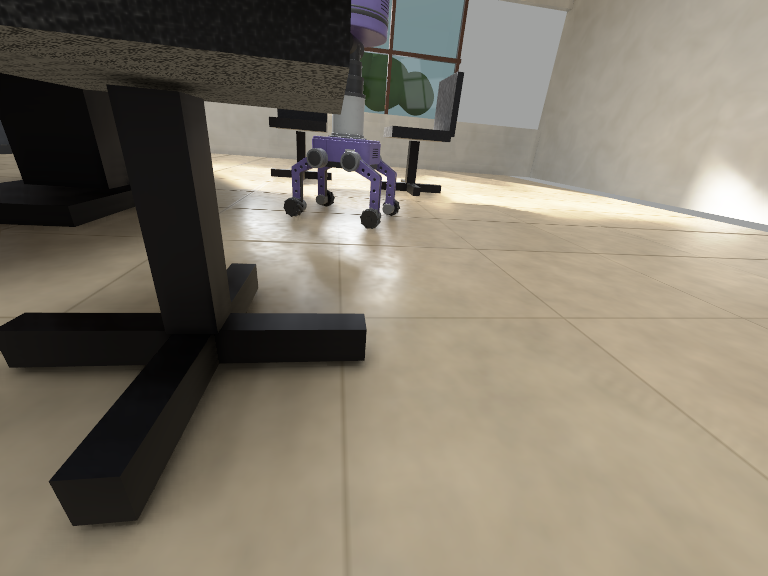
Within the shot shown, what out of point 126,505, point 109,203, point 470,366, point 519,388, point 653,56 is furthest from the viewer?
point 653,56

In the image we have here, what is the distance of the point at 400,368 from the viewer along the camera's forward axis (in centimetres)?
61.6

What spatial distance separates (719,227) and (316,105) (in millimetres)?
3379

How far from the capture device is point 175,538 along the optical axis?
33.3cm

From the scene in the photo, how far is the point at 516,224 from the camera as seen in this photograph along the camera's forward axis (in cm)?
197.2

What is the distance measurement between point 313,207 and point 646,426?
1.82 metres

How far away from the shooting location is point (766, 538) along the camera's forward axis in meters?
0.38

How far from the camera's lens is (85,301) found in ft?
2.45

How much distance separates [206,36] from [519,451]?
57.3cm

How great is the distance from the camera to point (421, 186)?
290.1cm

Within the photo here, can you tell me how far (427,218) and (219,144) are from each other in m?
5.06

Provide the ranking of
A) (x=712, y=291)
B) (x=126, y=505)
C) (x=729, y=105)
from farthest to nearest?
(x=729, y=105)
(x=712, y=291)
(x=126, y=505)

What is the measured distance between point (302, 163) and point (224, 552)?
1.58 metres

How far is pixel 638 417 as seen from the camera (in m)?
0.55

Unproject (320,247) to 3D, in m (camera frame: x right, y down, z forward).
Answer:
(-0.250, -0.159, 1.254)

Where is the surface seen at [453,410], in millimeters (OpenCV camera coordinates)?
(115, 203, 528)

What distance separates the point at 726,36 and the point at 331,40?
5098 millimetres

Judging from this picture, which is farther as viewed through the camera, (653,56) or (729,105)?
(653,56)

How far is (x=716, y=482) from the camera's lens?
0.44 m

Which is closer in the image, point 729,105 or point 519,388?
point 519,388

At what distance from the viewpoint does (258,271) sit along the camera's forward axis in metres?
0.99

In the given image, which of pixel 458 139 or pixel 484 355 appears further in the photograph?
pixel 458 139

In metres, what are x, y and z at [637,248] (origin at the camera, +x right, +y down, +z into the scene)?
(1.316, -0.205, 1.654)
